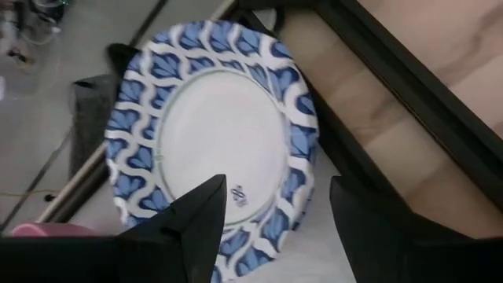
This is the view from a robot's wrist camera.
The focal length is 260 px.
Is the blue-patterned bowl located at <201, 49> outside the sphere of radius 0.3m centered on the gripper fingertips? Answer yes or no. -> No
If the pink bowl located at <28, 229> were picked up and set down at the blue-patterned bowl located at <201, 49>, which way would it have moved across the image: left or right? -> Right
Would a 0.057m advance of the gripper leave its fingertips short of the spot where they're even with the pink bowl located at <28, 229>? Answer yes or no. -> Yes
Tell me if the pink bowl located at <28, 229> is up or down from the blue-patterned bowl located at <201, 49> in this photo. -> Down
